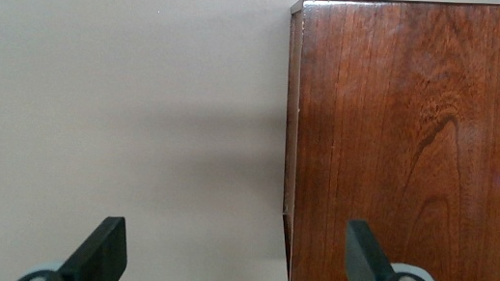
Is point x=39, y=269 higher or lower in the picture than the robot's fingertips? Lower.
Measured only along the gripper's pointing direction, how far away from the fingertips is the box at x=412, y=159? 9 in.
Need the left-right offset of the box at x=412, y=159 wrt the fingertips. Right: 7 in.
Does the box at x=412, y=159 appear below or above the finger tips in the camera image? Above.
